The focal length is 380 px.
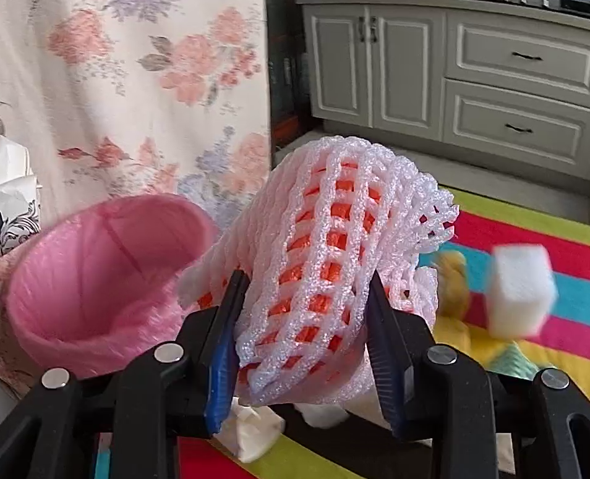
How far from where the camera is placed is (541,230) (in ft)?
1.356

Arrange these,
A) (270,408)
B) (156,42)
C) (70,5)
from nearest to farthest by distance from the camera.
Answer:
(270,408), (70,5), (156,42)

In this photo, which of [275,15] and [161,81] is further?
[275,15]

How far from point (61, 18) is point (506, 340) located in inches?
23.04

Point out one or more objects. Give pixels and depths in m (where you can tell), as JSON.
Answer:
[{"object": "pink foam fruit net", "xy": [332, 239]}, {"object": "bin", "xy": [103, 276], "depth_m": 0.474}, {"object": "white foam block", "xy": [517, 288], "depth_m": 0.279}]

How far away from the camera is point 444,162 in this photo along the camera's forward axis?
176.8 centimetres

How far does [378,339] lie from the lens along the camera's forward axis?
9.2cm

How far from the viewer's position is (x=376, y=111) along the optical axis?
72.61 inches

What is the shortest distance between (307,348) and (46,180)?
0.470 m

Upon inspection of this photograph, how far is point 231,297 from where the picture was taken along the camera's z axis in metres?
0.104

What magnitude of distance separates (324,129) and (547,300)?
2.069m

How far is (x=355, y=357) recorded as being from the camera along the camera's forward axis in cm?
10.7

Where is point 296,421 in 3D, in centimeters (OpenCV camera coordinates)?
(0.1, 15.0, 28.8)

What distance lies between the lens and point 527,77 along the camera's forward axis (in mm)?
1272

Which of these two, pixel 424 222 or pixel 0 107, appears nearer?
pixel 424 222

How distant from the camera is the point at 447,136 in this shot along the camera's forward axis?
168.1cm

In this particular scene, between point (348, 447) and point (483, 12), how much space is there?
162.8cm

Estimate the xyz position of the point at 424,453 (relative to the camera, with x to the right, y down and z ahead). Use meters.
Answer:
(0.097, 0.168, 0.248)
